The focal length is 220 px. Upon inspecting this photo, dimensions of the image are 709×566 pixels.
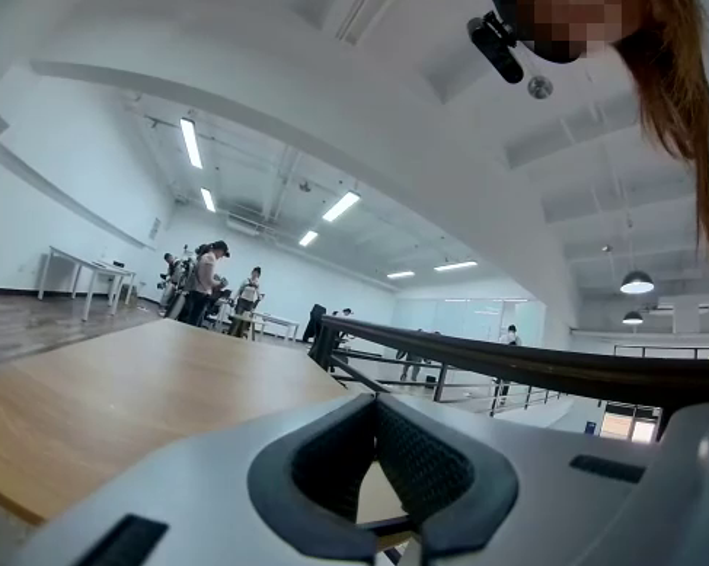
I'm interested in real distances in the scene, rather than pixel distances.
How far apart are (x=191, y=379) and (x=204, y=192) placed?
18.622 ft

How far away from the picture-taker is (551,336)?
3954mm

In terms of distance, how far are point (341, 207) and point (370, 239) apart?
263.9 centimetres

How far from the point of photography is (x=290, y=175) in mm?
4337

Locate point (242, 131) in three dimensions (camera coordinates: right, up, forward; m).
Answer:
(-1.976, 2.612, 3.221)

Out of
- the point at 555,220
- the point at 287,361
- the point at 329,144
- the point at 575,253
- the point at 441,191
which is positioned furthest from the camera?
the point at 575,253

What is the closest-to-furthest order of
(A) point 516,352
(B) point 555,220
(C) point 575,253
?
(A) point 516,352, (B) point 555,220, (C) point 575,253

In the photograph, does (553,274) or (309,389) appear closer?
(309,389)

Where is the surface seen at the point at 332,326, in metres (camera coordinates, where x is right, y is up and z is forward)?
(-0.142, -0.281, 1.400)

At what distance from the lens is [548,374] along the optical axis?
1.073 feet

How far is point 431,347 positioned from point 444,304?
17.993 feet

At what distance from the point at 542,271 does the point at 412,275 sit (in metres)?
3.489

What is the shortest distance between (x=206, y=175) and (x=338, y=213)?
3709 mm

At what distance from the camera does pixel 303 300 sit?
6.598m

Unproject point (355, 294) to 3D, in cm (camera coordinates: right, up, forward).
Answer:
(4.1, -35.7, 672.0)

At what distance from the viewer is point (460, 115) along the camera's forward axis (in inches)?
91.09

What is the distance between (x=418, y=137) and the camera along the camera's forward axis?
6.495ft

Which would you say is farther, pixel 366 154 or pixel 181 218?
pixel 181 218

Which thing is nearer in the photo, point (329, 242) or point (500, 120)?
point (500, 120)

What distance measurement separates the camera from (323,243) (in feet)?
21.009

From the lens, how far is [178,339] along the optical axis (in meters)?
0.789

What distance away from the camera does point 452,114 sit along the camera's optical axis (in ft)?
7.326

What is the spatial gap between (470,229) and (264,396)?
8.525ft
